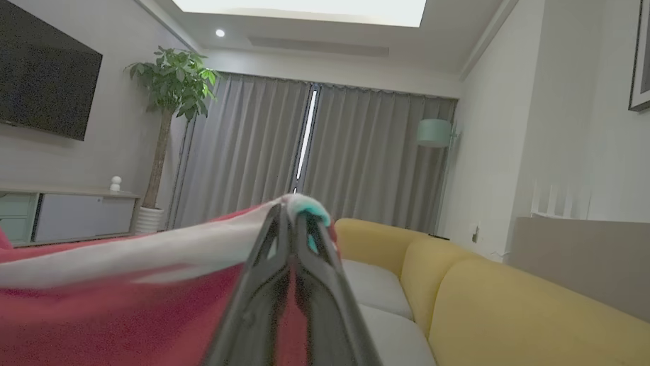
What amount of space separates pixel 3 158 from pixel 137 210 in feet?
3.48

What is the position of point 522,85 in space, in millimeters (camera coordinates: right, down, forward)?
(1039, -515, 1946)

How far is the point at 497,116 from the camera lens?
229.6 centimetres

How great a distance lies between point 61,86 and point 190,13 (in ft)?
4.99

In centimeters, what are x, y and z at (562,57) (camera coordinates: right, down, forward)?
(114.9, -61.2, 179.4)

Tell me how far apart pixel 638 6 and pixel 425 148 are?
2.22 m

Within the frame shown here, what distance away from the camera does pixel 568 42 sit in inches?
70.72

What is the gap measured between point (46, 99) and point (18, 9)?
0.56m

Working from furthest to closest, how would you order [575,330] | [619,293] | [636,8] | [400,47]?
[400,47], [636,8], [619,293], [575,330]

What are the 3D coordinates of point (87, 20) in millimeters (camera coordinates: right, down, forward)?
(-1823, -1251, 2493)

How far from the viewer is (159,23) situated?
3.30 metres

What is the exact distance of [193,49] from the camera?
3918 millimetres

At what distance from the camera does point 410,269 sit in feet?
7.48

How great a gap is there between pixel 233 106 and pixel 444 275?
316.2 centimetres

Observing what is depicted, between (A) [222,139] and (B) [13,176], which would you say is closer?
(B) [13,176]

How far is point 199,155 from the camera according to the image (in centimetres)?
398.4

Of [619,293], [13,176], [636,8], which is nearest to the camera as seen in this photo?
[619,293]

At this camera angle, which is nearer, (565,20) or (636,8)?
(636,8)

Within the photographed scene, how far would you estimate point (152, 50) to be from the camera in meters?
3.25

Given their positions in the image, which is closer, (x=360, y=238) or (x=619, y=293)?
(x=619, y=293)

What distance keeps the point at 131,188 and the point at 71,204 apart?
1077 mm

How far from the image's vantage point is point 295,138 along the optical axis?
12.720ft

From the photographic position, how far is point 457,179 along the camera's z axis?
305.7cm
